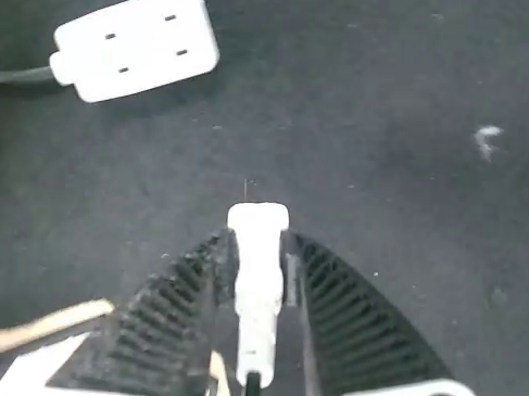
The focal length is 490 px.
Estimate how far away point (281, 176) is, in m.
0.206
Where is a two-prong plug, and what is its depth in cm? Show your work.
Position in the image: (256, 254)
Edge pixels: (257, 203), (257, 372)
Apparent size = 372 - 203 = 169 px
Physical size ~ 4.4 cm
Depth = focal length * physical size / apparent size = 490 * 4.4 / 169 = 12.8 cm
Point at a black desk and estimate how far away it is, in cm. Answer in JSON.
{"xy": [465, 58], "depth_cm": 19.2}
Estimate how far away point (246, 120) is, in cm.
19.7
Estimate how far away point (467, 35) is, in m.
0.189
